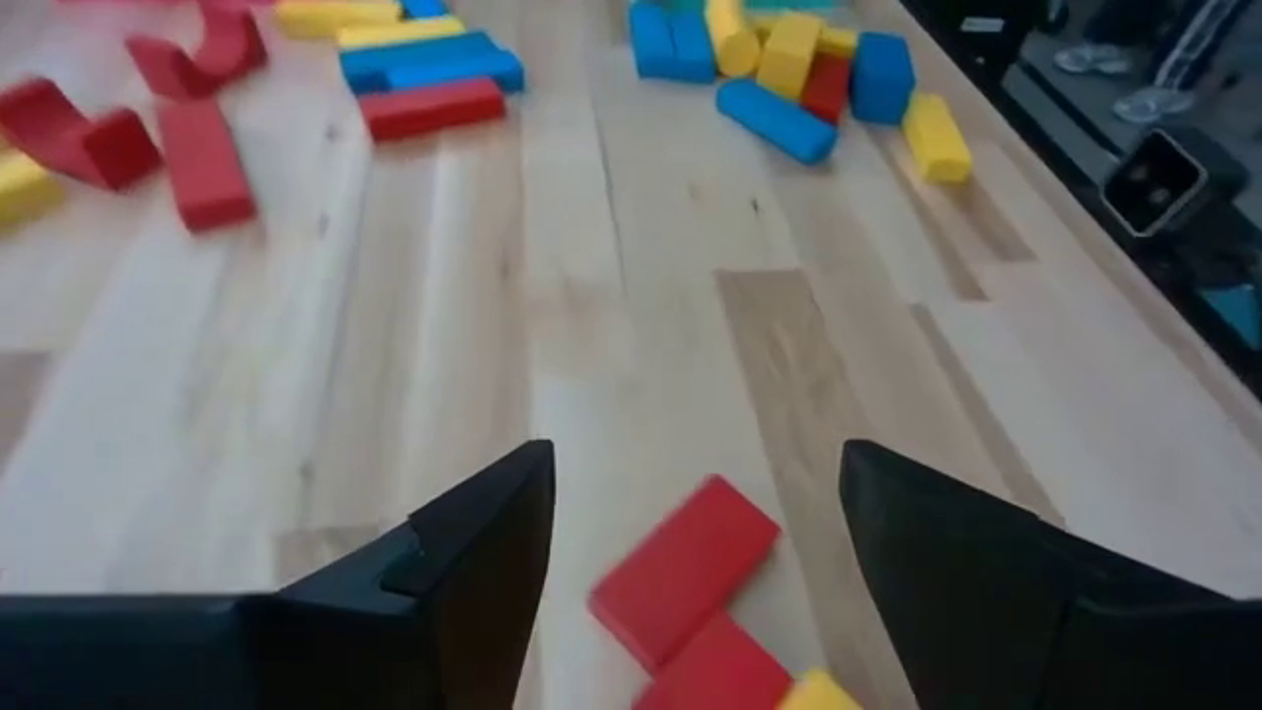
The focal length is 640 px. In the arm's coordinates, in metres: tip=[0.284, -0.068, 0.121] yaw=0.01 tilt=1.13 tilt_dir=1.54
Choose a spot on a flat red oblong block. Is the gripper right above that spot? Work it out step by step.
Flat red oblong block: at (685, 568)
Spot straight below the gripper: (646, 670)
Gap right in the picture ~ 0.011 m
Gap up in the picture ~ 0.029 m
Picture right, in the arm's axes = (cos(yaw), sin(yaw)) = (cos(0.01), sin(0.01)) = (1.000, 0.010)
Picture up, in the arm's axes = (-sin(yaw), cos(yaw)) = (-0.010, 1.000)
Move = gap right * picture right + gap up * picture up = 0.011 * (1.000, 0.010) + 0.029 * (-0.010, 1.000) = (0.011, 0.029) m
Target = tip + move = (0.284, -0.068) + (0.011, 0.029) = (0.295, -0.039) m
Length of the move = sqrt(0.011**2 + 0.029**2) = 0.031 m
Lined up (within 0.02 m)? 0.031 >= 0.02, so no
